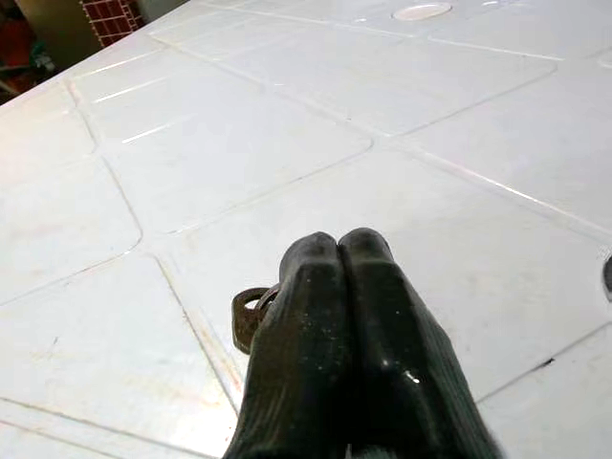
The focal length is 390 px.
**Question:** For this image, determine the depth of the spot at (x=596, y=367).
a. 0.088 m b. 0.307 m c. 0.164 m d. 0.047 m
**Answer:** a. 0.088 m

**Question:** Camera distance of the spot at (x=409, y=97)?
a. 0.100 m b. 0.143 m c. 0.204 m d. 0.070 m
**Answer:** c. 0.204 m

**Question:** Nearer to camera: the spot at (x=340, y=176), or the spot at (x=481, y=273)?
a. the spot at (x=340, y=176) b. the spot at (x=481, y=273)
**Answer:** b. the spot at (x=481, y=273)

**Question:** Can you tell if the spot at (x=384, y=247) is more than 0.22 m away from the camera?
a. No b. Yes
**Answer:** a. No

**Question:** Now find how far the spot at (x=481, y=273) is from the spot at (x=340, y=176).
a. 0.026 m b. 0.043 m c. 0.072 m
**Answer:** c. 0.072 m

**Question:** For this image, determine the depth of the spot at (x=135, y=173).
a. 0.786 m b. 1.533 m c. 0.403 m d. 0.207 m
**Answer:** d. 0.207 m

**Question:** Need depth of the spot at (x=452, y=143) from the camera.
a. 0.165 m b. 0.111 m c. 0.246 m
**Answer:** a. 0.165 m

